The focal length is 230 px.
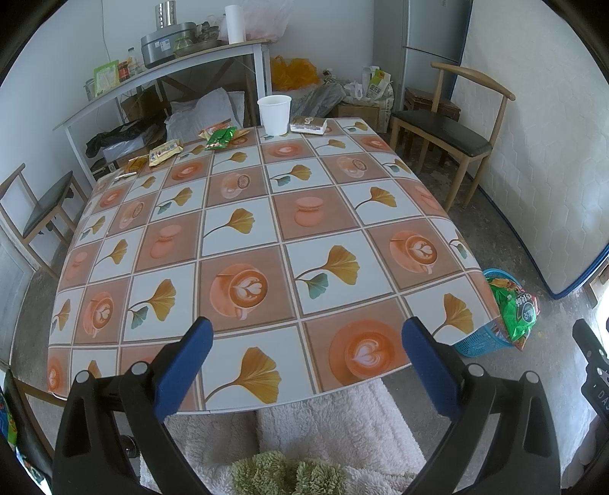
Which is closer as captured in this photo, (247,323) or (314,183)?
(247,323)

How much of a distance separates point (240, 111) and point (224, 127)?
1.065 meters

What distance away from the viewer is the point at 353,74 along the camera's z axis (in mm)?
1635

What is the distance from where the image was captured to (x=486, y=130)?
1.004 m

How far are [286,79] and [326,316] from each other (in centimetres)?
175.6

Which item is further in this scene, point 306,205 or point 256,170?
point 256,170

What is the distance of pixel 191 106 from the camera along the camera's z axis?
1.161m

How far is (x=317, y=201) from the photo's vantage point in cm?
31.3

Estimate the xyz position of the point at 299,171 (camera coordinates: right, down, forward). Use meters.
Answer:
(-0.007, -0.135, 0.364)

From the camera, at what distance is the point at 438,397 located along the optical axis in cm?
6.3

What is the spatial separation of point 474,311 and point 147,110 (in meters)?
2.154

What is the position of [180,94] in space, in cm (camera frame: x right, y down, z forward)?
(-103.0, -133.8, 140.9)

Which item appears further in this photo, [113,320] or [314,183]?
[314,183]

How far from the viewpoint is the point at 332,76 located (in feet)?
5.024

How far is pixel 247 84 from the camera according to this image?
1.244 meters

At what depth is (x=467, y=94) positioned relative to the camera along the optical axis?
1054 millimetres

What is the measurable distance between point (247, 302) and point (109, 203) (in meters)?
0.412

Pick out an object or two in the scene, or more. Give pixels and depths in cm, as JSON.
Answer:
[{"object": "tabletop", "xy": [244, 244], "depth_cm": 26.6}]
